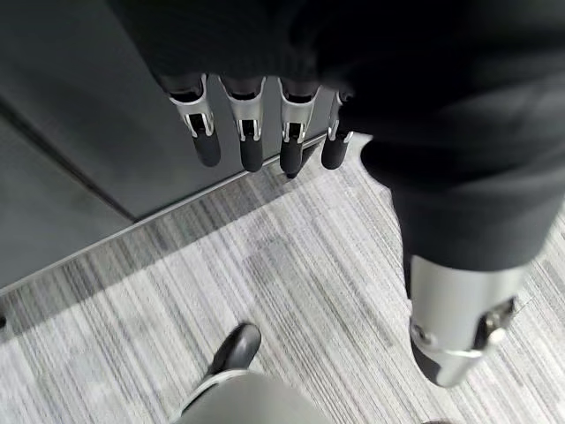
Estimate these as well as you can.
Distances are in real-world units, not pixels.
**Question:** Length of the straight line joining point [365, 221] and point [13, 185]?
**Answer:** 25.5in

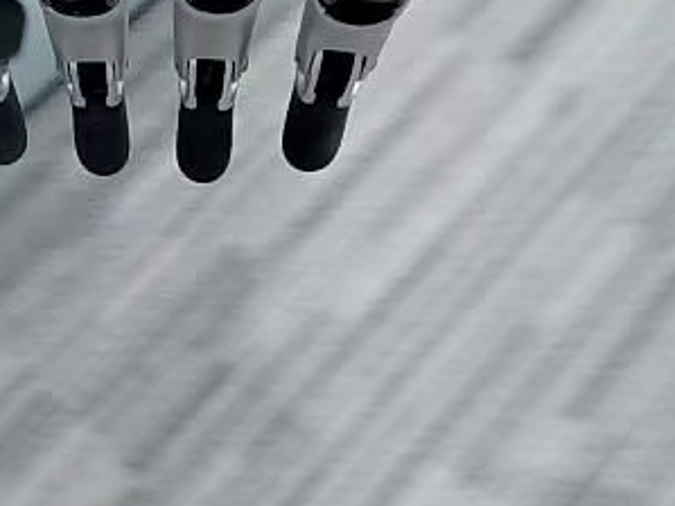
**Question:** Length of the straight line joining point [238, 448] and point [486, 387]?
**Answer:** 8.8in

